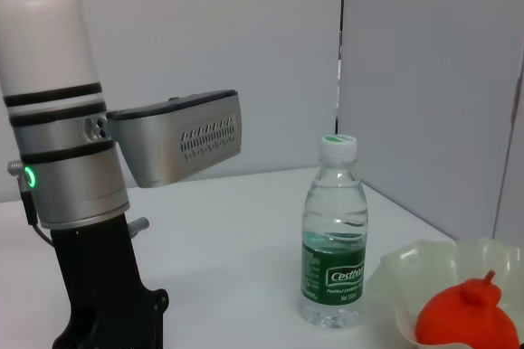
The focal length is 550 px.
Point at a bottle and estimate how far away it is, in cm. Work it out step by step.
Position in the image: (336, 203)
Edge pixels: (332, 327), (338, 135)
Span in pixels = sqrt((338 - 332)^2 + (327 - 135)^2) = 192 px
Physical span: about 17.9 cm
Depth = focal length * physical span / span in pixels = 550 * 17.9 / 192 = 51.3 cm
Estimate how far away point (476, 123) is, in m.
0.635
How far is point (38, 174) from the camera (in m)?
0.326
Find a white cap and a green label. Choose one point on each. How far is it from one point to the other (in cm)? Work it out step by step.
White cap: pixel (338, 148), depth: about 45.6 cm
Green label: pixel (331, 275), depth: about 48.8 cm
Gap across the image: about 10.9 cm
Depth gap = 48.8 - 45.6 = 3.2 cm
Straight-line distance = sqrt(gap across the image^2 + depth gap^2) = sqrt(10.9^2 + 3.2^2) = 11.4 cm
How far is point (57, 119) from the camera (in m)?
0.316
